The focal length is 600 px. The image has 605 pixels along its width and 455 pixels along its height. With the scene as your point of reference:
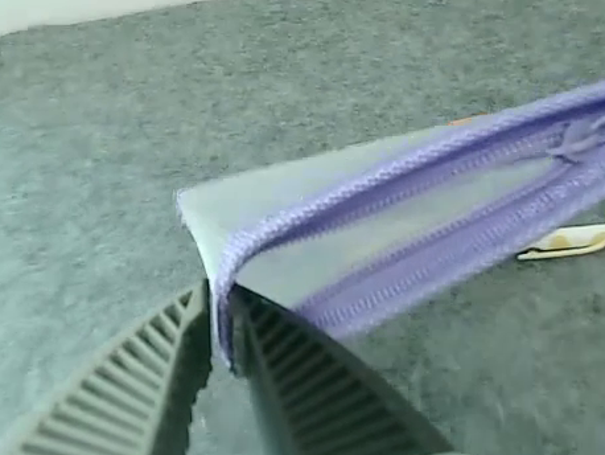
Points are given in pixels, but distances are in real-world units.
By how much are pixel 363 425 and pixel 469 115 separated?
32.3 centimetres

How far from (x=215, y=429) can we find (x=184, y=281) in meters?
0.08

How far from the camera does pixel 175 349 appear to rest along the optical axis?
10.3 cm

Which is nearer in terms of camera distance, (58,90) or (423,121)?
(423,121)

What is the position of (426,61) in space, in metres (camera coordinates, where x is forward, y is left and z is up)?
(0.421, -0.086, 0.116)

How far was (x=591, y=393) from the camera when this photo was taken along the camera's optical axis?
268 millimetres

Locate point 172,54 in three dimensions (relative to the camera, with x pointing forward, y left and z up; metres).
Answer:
(0.436, 0.097, 0.129)

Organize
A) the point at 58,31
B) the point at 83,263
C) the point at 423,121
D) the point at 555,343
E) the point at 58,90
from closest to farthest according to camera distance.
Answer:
the point at 555,343
the point at 83,263
the point at 423,121
the point at 58,90
the point at 58,31

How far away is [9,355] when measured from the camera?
284 millimetres

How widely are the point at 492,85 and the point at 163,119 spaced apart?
0.719 ft

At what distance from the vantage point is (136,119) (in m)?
0.39

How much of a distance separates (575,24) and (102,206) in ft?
1.17

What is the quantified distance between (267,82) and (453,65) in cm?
12.9

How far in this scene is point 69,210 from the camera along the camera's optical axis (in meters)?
0.34

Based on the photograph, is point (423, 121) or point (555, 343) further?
point (423, 121)

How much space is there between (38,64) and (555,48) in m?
0.37

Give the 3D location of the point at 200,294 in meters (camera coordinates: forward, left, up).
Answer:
(0.123, 0.021, -0.014)

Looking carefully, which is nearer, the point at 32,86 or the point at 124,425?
the point at 124,425

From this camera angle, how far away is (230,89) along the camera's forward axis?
16.03 inches

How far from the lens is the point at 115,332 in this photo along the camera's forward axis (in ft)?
0.95

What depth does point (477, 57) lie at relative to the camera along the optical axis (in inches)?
16.57

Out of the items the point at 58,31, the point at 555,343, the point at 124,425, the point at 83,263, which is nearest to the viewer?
the point at 124,425

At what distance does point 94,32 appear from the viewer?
45.9 centimetres
